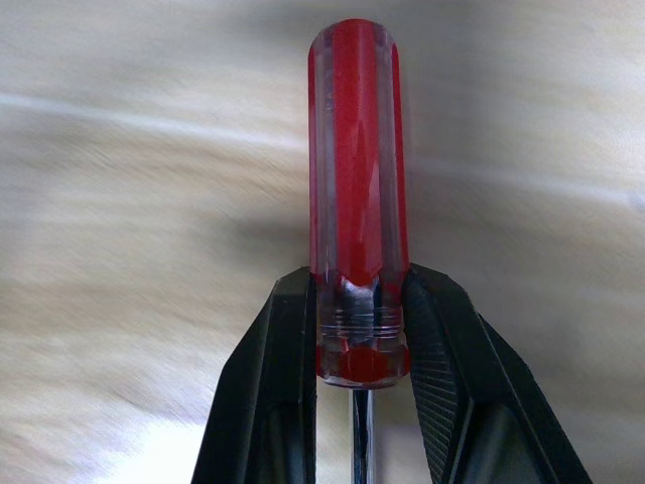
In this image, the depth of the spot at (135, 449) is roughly 10.1 cm.
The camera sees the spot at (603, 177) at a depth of 11.7 cm.
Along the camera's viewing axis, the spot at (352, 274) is 8.9 cm out.
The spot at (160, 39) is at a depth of 11.5 cm.
